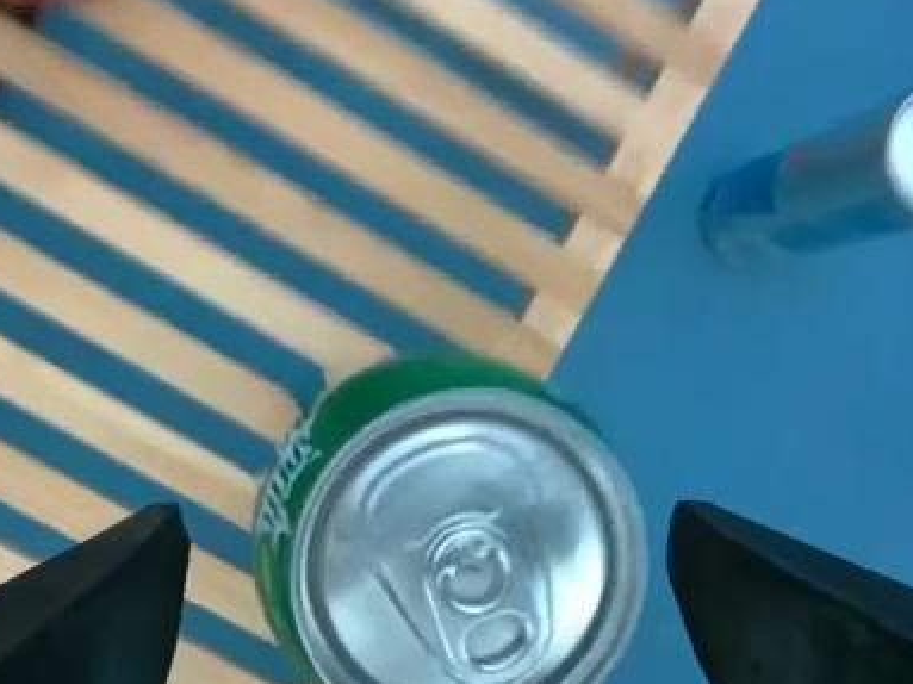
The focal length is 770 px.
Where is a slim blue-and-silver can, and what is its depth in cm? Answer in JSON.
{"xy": [909, 165], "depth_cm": 28.6}
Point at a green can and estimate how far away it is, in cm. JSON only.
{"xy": [454, 546], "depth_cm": 13.3}
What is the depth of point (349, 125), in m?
0.23
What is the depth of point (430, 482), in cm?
13.2
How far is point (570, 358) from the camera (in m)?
0.41
